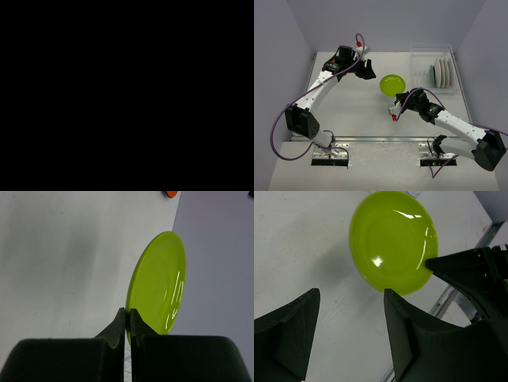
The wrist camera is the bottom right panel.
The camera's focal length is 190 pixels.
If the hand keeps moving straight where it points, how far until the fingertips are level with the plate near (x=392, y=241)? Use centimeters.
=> 12.3cm.
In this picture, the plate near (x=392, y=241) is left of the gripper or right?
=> right
